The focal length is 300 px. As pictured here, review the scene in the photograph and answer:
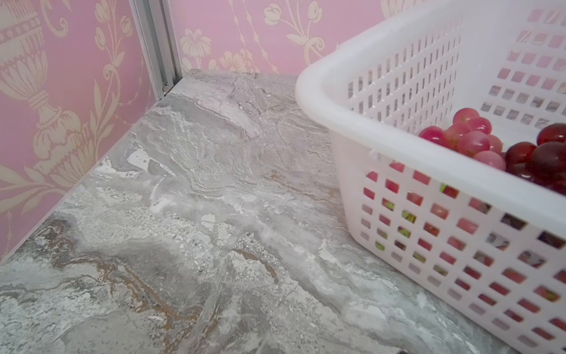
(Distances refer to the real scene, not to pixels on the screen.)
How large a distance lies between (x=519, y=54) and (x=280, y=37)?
25.4cm

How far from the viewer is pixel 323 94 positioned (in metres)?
0.14

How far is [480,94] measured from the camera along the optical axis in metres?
0.30

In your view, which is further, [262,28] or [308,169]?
[262,28]

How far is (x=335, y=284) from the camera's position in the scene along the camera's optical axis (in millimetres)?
191

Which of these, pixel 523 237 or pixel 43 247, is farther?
pixel 43 247

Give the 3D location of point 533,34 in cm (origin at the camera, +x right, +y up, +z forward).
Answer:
(19.7, 10.5, 27.5)

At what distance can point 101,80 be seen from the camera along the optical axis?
34.6 centimetres

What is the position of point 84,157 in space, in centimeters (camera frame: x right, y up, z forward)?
(-23.7, 2.2, 33.1)

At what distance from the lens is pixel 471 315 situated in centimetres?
17.0

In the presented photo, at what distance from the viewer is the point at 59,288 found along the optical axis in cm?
17.8

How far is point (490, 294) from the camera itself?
0.485ft

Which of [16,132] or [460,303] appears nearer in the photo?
[460,303]

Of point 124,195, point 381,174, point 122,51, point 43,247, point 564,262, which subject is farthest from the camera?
point 122,51

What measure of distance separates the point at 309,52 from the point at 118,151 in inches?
10.85

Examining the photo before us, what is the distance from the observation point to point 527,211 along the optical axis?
0.308ft

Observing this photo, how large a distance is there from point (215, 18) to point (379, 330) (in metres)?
0.41

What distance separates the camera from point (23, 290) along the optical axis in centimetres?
17.5

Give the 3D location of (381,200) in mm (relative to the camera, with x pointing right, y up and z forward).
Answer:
(48, -12, 158)

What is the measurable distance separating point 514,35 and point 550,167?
13.3 centimetres

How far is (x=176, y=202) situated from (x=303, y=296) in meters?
0.12

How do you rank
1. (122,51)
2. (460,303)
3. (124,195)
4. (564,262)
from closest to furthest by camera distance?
(564,262) → (460,303) → (124,195) → (122,51)

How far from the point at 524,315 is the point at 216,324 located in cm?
14.8
